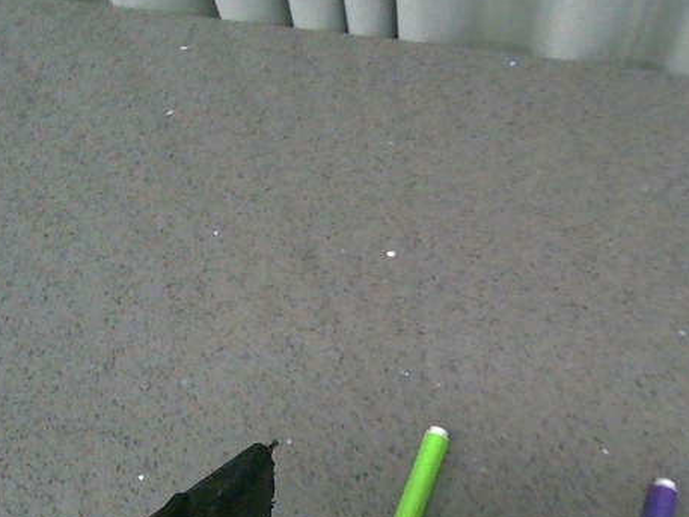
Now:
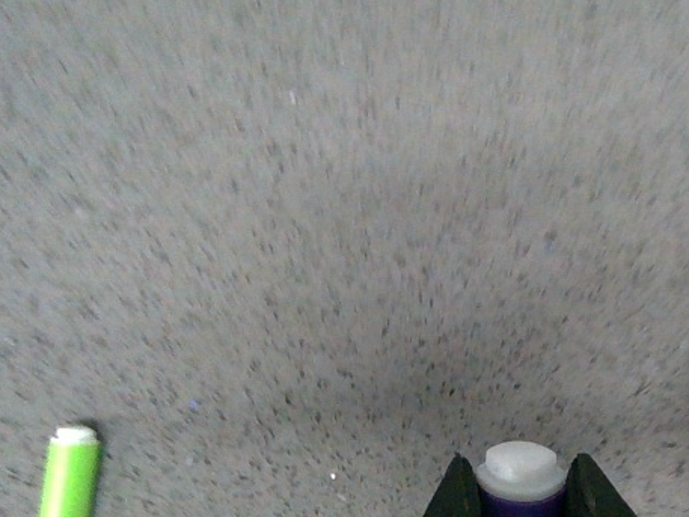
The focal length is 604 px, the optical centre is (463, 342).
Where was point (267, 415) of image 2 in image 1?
[547, 453]
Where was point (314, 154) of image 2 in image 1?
[596, 313]
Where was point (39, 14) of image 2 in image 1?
[455, 208]
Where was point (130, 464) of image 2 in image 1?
[460, 460]
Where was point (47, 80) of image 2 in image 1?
[452, 241]
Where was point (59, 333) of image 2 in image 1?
[433, 375]
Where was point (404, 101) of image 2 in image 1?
[652, 297]
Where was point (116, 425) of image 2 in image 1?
[456, 435]
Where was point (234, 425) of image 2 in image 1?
[526, 454]
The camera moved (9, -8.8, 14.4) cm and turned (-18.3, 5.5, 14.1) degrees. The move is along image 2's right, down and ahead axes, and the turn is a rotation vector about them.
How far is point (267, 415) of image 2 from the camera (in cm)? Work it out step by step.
Match in image 1: (547, 453)
Lens distortion: small
With the camera's turn undone = (547, 453) rotated by (18.3, -5.5, -14.1) degrees = (489, 244)
Shift in x = 489 - 267 = 222 px
Pixels from centre = 489 - 463 = 26 px
Depth = (focal length * move right - pixels from centre * move ahead) / shift = (604 * 9 - 26 * 14.4) / 222 = (5436 - 374.4) / 222 = 5061.6 / 222 = 22.8 cm
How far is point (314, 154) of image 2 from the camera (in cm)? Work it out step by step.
Match in image 1: (596, 313)
Lens distortion: small
With the camera's turn undone = (596, 313) rotated by (18.3, -5.5, -14.1) degrees = (508, 86)
Shift in x = 508 - 314 = 194 px
Pixels from centre = 508 - 463 = 45 px
Depth = (focal length * move right - pixels from centre * move ahead) / shift = (604 * 9 - 45 * 14.4) / 194 = (5436 - 648) / 194 = 4788 / 194 = 24.7 cm
